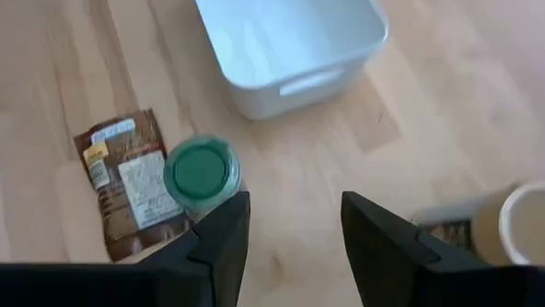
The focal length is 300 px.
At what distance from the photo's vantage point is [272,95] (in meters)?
0.24

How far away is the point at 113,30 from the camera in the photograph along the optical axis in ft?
1.06

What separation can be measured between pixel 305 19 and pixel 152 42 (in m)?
0.17

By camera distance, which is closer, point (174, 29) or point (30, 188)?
point (30, 188)

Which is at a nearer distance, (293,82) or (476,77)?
(293,82)

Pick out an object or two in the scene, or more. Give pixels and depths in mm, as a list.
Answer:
- white plastic bin (288,34): 327 mm
- green lid (200,171): 172 mm
- flat dark brown packet (132,183): 263 mm

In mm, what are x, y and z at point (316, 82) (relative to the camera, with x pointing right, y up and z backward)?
(37, 60, -254)

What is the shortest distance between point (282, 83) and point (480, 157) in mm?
214

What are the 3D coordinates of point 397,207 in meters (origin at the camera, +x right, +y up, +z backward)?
(0.115, -0.050, -0.277)

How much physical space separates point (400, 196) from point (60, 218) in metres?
0.31

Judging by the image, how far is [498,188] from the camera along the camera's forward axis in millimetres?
285

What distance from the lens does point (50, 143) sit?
0.28m

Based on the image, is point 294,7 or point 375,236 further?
point 294,7

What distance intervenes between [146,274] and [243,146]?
25.5 cm

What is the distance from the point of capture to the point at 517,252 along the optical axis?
160 millimetres

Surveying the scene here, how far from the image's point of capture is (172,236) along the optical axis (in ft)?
0.84

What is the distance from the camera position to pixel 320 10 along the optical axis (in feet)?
1.08

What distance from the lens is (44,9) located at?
1.075ft
